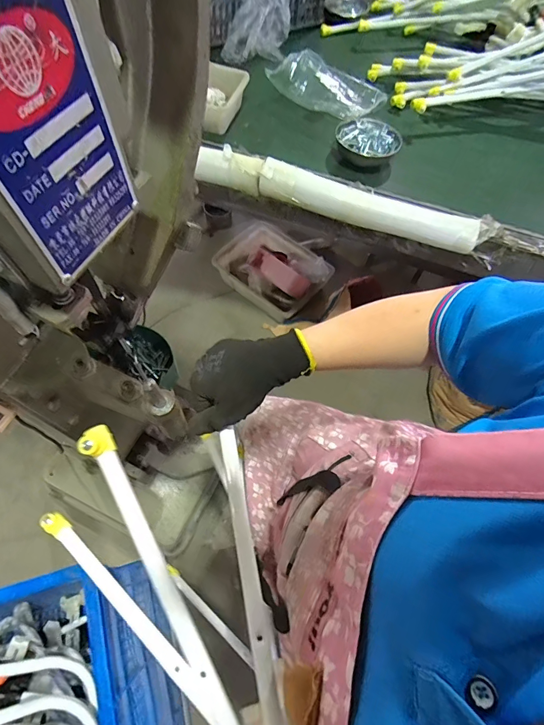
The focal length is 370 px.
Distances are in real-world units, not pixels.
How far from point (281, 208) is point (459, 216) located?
398 mm

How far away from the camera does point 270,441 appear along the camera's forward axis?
2.278 ft

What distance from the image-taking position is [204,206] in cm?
186.5

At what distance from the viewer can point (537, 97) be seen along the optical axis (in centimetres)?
104.3

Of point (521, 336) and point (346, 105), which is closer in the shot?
point (521, 336)

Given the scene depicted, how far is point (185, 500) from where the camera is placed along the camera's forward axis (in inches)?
48.88

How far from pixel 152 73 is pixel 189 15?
40 mm

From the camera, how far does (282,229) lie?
1.814 meters

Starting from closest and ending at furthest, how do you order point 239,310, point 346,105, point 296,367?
point 296,367 < point 346,105 < point 239,310

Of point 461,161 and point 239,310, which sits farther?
point 239,310

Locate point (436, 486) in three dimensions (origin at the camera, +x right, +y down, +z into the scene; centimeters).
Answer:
(8.8, 6.6, 19.8)

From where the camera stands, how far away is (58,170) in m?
0.169

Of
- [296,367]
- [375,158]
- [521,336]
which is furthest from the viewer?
[375,158]

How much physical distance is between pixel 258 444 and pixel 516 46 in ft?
4.318

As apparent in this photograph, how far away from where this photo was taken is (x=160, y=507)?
1208 mm

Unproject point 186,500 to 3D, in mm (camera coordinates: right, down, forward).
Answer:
(-288, 464, 1243)

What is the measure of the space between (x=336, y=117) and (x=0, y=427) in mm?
992

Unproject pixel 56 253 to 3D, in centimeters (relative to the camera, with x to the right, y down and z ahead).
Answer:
(-10.8, -5.5, 18.6)

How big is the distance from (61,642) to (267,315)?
4.441 ft

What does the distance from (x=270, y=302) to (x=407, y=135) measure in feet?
2.663

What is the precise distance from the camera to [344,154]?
0.858 metres

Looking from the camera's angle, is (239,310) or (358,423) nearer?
(358,423)

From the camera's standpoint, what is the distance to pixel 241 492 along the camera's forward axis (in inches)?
14.71
